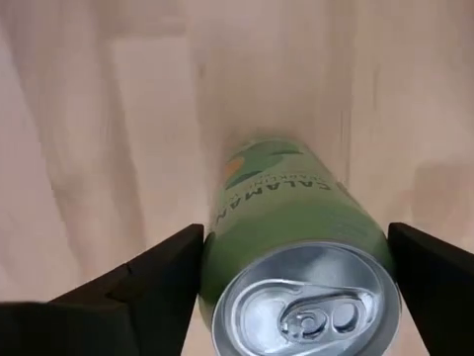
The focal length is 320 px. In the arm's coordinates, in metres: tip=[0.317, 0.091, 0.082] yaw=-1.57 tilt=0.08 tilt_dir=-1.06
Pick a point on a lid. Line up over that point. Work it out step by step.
Lid: at (301, 307)
Where the gripper would land: (303, 234)
Offset right in the picture ≈ -0.004 m
Offset up in the picture ≈ -0.009 m
Picture right, in the arm's axes = (cos(yaw), sin(yaw)) = (cos(-1.57), sin(-1.57)) = (0.001, -1.000)
Picture up, in the arm's axes = (-sin(yaw), cos(yaw)) = (1.000, 0.001)
Move = offset right * picture right + offset up * picture up = -0.004 * (0.001, -1.000) + (-0.009) * (1.000, 0.001) = (-0.009, 0.004) m
New position = tip + move = (0.317, 0.091) + (-0.009, 0.004) = (0.308, 0.095) m
Length of the move = sqrt((-0.009)^2 + 0.004^2) = 0.010 m
Lined up to begin with (within 0.02 m)? 0.010 < 0.02, so yes
